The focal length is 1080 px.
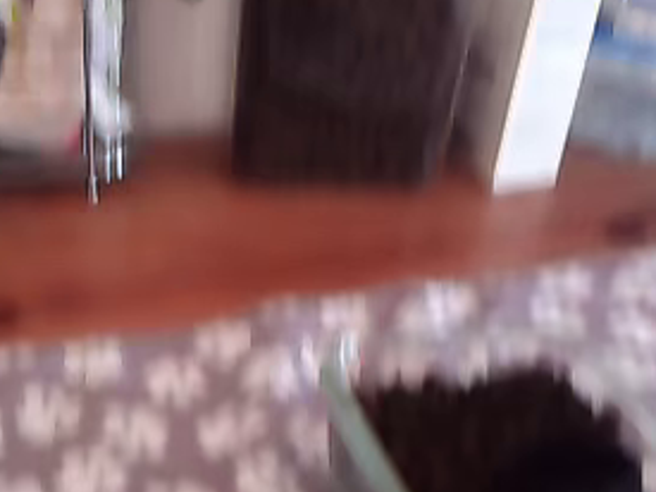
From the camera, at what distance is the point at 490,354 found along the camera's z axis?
0.562 m

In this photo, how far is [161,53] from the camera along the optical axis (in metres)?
0.753

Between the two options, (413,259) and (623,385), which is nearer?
(623,385)

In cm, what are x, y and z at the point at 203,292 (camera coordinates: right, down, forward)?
(-6.8, 2.5, 58.9)

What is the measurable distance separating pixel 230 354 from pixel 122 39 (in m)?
0.241

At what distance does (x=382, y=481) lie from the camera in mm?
372

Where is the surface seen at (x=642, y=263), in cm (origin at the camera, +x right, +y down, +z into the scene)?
(18.6, 1.2, 67.0)

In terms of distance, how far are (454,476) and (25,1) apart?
0.379 meters

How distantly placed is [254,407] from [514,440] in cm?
12.6

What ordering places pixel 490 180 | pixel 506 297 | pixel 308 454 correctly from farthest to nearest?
pixel 490 180
pixel 506 297
pixel 308 454

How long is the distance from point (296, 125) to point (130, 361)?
0.783 feet

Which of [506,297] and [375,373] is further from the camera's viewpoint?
[506,297]

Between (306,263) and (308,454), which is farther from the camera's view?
(306,263)

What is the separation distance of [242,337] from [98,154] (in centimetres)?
20.6

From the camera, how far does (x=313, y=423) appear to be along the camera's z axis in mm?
489

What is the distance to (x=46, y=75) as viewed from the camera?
2.104 feet

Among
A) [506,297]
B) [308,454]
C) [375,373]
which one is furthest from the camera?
[506,297]

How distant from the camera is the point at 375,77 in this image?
694mm

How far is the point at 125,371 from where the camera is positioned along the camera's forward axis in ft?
1.665

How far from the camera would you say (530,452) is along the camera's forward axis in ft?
1.371

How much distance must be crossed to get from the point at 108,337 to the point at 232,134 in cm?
21.9

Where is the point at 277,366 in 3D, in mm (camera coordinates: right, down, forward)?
(-24, 59, 525)

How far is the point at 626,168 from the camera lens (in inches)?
31.72
